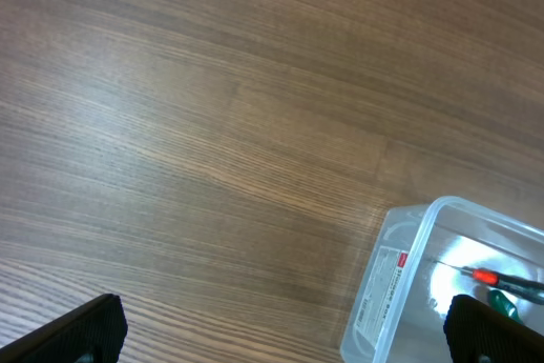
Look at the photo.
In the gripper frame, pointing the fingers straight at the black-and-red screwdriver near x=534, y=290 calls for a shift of 25.8 cm right and 17.7 cm down.
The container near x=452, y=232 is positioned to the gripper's right.
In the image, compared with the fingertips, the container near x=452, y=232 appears higher.
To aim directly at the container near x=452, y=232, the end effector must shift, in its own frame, down.
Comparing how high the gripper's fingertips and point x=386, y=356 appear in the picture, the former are higher.
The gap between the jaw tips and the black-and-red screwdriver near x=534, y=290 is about 37.2 cm.
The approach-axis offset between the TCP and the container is 23.8 cm.
